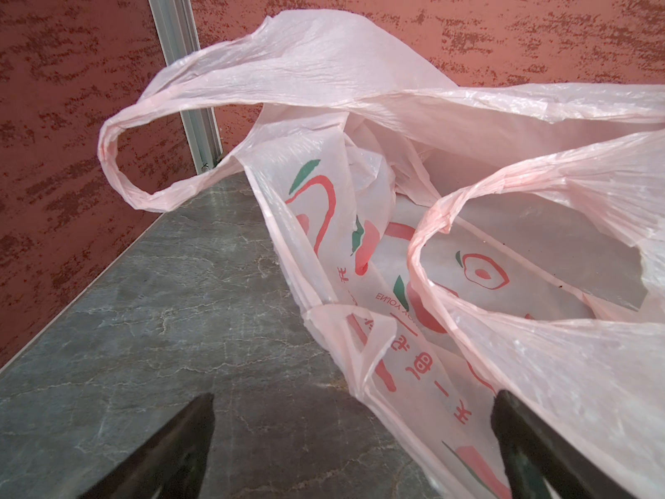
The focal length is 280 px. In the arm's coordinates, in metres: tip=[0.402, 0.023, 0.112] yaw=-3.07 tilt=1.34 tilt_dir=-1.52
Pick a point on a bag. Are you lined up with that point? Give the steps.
Bag: at (570, 290)
Where the gripper would land if lowered straight down: (334, 492)
Gap right in the image ~ 0.238 m
Gap up in the image ~ 0.154 m
Image right, in the arm's axes = (cos(yaw), sin(yaw)) = (cos(-3.07), sin(-3.07)) = (-0.997, -0.072)
Image up, in the arm's axes = (-sin(yaw), cos(yaw)) = (0.072, -0.997)
Move = gap right * image right + gap up * image up = 0.238 * (-0.997, -0.072) + 0.154 * (0.072, -0.997) = (-0.226, -0.171) m
Target = tip + move = (0.402, 0.023) + (-0.226, -0.171) = (0.176, -0.148) m
Distance to move = sqrt((-0.226)**2 + (-0.171)**2) = 0.283 m
Lined up (within 0.02 m)? 0.283 >= 0.02, so no
